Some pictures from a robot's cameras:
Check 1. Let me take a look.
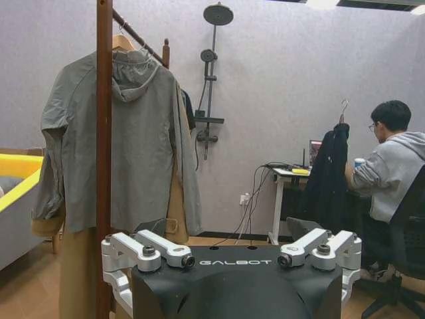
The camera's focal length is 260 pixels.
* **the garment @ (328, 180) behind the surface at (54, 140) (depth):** 0.58 m
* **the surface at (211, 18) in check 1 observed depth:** 1.96 m
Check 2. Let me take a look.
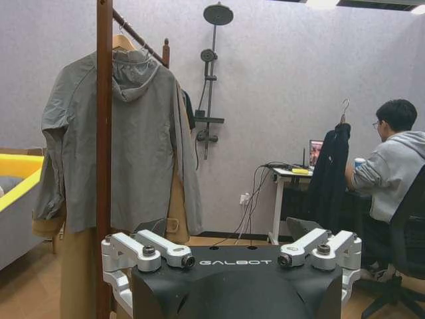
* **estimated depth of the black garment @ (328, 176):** 1.49 m
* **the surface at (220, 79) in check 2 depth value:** 2.32 m
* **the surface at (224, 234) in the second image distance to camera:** 2.48 m
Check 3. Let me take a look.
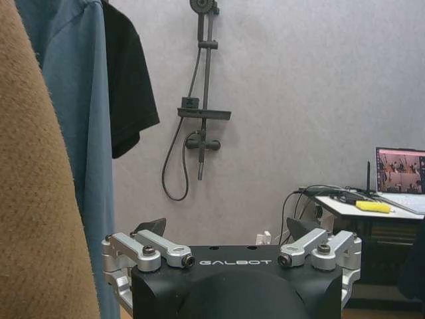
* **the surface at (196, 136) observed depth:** 1.43 m
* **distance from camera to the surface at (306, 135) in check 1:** 2.38 m
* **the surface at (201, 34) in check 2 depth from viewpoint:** 2.27 m
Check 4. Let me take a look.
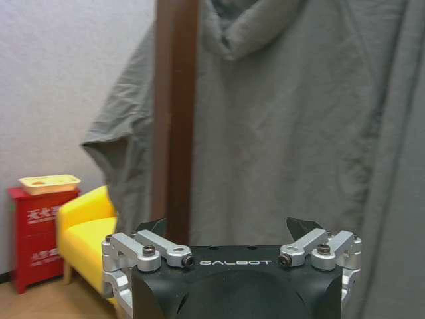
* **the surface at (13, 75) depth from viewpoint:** 1.44 m
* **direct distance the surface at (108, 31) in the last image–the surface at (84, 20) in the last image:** 0.16 m
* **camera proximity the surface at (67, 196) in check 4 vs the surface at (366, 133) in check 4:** the surface at (366, 133) in check 4
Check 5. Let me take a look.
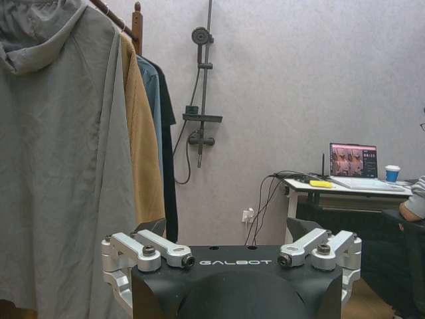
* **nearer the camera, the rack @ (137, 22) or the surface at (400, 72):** the rack @ (137, 22)
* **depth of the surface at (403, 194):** 1.46 m
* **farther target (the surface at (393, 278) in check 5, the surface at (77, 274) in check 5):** the surface at (393, 278) in check 5
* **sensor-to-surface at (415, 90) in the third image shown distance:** 1.44 m
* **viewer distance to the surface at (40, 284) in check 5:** 0.51 m
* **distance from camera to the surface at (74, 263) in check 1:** 1.01 m
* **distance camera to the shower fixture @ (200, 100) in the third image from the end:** 1.43 m
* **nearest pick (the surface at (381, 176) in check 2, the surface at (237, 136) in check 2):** the surface at (381, 176) in check 2
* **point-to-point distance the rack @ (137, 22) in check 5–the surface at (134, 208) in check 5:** 0.93 m
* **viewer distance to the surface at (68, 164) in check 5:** 0.50 m
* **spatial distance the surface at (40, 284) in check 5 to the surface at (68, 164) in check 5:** 0.24 m
